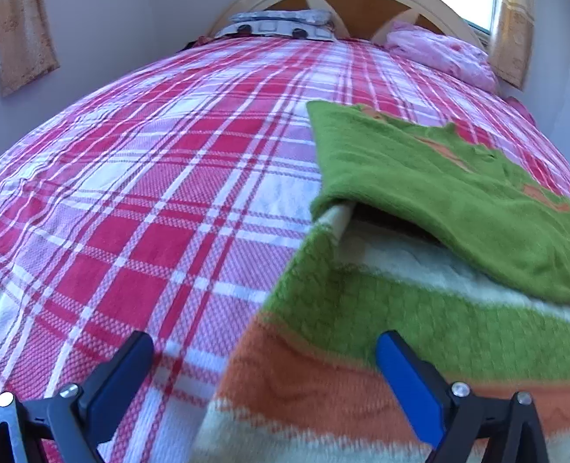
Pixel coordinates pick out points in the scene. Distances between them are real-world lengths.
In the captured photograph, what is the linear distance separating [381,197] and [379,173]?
27mm

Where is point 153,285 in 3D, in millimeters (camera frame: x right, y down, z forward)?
(-68, 27, 124)

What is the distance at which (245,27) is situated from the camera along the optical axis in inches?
40.59

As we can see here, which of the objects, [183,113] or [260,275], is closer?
[260,275]

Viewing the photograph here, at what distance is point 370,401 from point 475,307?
0.273ft

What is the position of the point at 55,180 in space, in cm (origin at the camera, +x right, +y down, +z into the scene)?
(-22.8, -5.9, 19.4)

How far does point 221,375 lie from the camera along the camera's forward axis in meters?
0.095

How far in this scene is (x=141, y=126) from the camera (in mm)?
266

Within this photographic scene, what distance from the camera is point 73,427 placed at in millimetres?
36

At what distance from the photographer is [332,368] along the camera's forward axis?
0.096m

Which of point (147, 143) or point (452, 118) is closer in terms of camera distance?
point (147, 143)

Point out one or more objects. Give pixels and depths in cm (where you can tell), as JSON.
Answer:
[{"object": "printed pillow", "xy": [280, 23]}, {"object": "small knitted sweater", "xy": [423, 308], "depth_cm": 11.8}]

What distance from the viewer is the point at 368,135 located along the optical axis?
0.652 feet

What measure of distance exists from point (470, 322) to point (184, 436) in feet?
0.474

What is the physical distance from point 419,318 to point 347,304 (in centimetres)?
3.8

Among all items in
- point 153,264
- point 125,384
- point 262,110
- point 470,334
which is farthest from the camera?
point 262,110

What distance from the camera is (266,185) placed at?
0.605 feet

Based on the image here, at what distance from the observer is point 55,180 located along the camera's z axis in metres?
0.194
